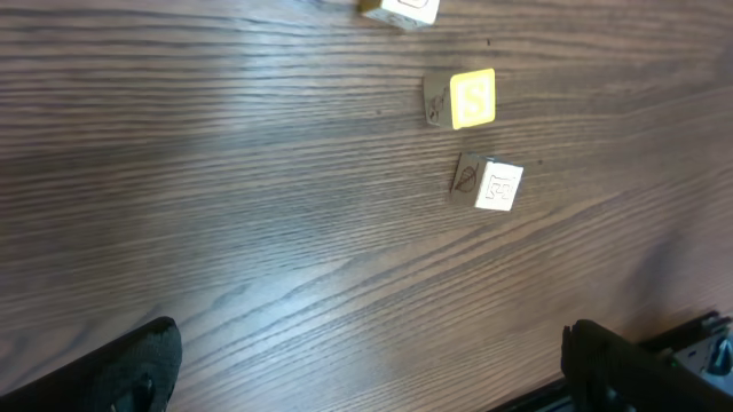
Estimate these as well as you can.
Q1. Estimate depth: point (680,208).
A1. About 37.8 cm from the camera.

Q2. Estimate depth: point (620,333).
A2. About 41.1 cm from the camera.

Q3. Estimate depth: point (533,126).
A3. About 27.1 cm from the camera.

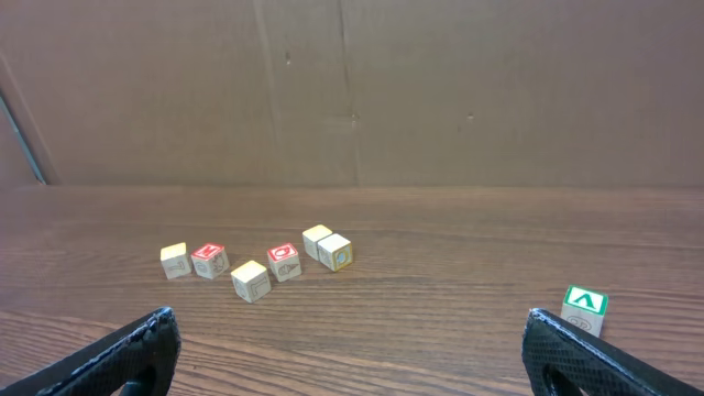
Q4. Estimate depth: point (318,355).
A4. About 32.0 cm from the camera.

Q5. Estimate depth: point (485,270).
A5. About 40.6 cm from the camera.

Q6. Estimate depth: point (542,134).
A6. About 54.5 cm from the camera.

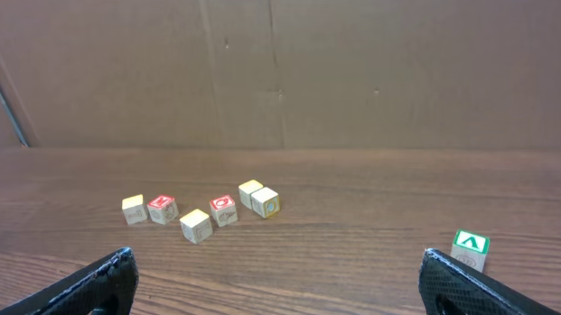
Q7. Estimate depth: point (551,125).
A7. About 51.6 cm from the camera.

Q8. Estimate depth: point (385,306).
A8. About 28.4 cm from the camera.

Q9. Estimate depth: point (73,190).
A9. About 57.2 cm from the camera.

